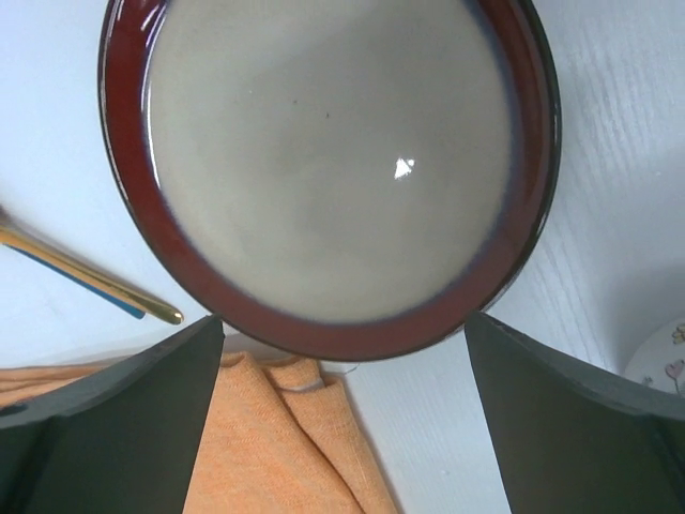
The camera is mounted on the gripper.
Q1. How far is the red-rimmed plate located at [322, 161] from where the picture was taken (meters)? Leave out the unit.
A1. 0.182

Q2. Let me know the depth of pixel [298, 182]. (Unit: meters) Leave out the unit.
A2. 0.192

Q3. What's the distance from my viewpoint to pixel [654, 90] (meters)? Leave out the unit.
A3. 0.133

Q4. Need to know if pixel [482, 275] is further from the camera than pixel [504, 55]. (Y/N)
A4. Y.

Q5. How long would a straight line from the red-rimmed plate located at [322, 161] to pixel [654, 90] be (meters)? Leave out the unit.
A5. 0.120

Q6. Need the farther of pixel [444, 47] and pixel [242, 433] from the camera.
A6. pixel [242, 433]

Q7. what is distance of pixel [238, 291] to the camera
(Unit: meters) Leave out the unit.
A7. 0.227

